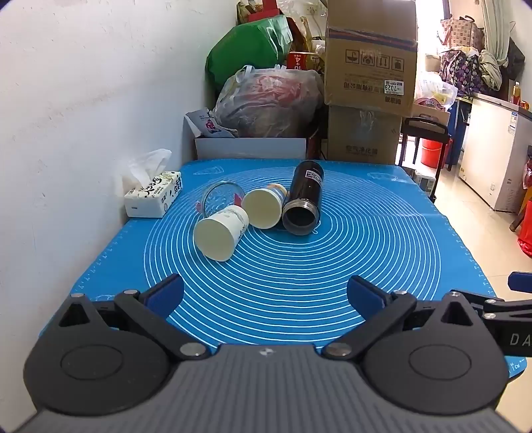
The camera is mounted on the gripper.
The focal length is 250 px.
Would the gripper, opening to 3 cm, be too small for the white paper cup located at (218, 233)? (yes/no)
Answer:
Yes.
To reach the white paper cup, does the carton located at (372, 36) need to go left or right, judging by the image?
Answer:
Left.
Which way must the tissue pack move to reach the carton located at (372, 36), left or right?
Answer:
Right.
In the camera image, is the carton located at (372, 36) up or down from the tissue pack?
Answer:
Up.
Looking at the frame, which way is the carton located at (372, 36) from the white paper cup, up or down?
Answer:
Up.
